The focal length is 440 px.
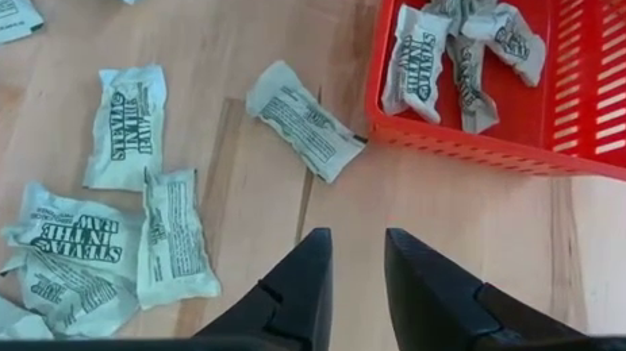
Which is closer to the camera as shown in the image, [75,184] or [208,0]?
[75,184]

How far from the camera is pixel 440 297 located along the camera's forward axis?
0.070 m

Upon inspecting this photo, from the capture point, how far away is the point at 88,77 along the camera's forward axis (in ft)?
0.668

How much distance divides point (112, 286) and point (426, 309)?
0.477 feet

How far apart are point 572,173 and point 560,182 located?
0.035 meters

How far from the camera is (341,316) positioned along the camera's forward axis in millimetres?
189

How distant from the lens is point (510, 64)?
21.4cm

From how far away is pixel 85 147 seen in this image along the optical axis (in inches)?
7.71

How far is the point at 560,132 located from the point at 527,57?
4.1 centimetres

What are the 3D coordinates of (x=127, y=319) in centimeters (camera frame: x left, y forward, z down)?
(7.5, 18.0, 5.8)

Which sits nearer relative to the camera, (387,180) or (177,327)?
(177,327)

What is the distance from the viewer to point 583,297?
7.91 inches

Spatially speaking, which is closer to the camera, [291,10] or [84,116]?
[84,116]

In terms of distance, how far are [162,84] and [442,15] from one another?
5.35 inches

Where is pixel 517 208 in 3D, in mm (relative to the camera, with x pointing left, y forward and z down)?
(-98, 208, 16)

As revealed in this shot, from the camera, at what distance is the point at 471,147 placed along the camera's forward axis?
0.163m

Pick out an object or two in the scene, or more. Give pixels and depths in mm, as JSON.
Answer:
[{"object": "basket", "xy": [506, 151], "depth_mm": 157}]

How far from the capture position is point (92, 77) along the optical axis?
0.669ft
